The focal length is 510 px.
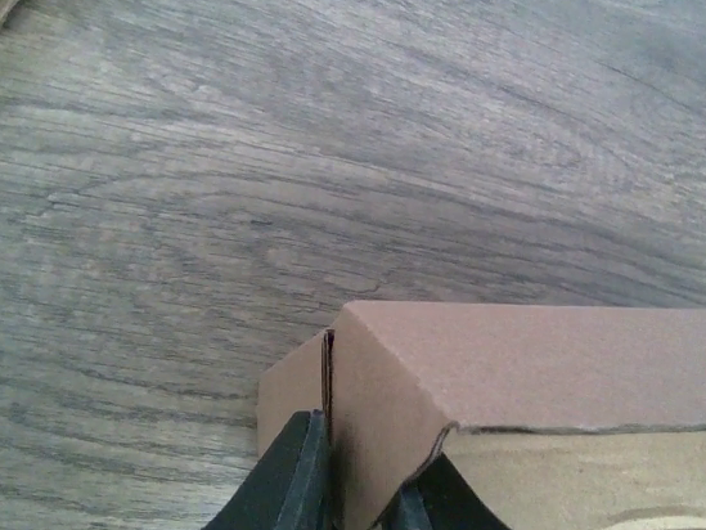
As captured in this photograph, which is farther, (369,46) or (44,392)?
(369,46)

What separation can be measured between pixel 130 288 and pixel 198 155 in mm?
59

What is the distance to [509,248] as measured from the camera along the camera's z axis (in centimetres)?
23.2

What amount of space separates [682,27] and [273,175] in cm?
29.1

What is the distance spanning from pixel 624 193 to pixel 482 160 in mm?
85

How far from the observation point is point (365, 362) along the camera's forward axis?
96 mm

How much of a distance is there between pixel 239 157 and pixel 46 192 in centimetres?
7.1

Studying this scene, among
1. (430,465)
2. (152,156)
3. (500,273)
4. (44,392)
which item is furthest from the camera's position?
(500,273)

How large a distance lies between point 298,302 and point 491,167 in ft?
0.381

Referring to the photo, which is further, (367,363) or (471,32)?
(471,32)

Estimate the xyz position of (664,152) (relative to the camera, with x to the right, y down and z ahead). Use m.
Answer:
(0.176, -0.063, 0.282)

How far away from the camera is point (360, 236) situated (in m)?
0.211

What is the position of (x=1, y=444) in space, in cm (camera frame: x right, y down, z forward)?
(-10.9, 5.6, 15.4)

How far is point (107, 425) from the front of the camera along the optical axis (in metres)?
0.165

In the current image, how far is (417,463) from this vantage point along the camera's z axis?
0.220 feet

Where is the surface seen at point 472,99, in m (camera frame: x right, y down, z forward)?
(0.059, -0.082, 0.248)

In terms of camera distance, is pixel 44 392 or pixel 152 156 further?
pixel 152 156

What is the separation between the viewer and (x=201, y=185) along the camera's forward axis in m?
0.195

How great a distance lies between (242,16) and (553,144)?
164 mm

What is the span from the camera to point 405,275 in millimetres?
212

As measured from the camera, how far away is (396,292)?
0.209 metres

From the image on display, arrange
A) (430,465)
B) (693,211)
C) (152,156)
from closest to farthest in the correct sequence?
(430,465)
(152,156)
(693,211)

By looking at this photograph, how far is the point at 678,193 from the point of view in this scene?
0.907 feet
